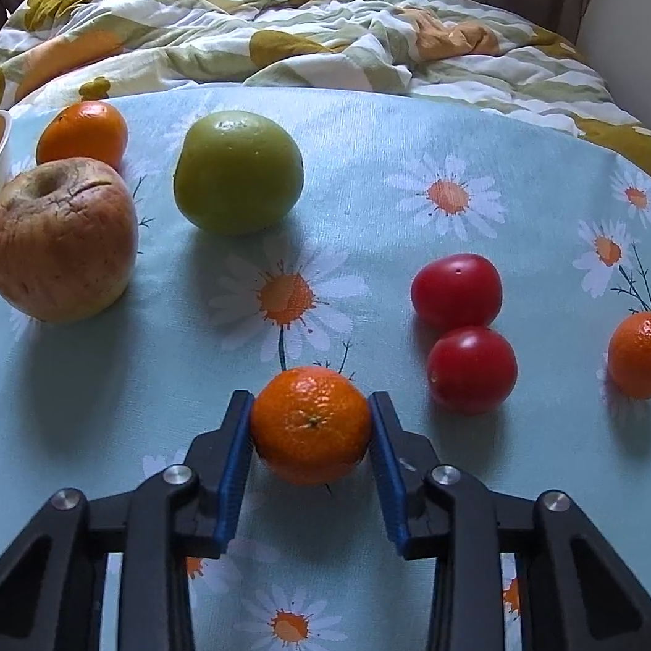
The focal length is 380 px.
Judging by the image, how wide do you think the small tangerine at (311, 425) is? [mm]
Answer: roughly 33 mm
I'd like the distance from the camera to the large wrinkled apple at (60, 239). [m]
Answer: roughly 0.106 m
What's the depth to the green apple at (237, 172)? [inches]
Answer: roughly 5.3 in
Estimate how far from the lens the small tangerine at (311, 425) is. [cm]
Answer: roughly 9.6 cm
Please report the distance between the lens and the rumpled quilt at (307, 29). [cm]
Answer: roughly 64.8 cm
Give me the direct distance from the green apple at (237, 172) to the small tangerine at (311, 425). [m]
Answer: roughly 0.094 m
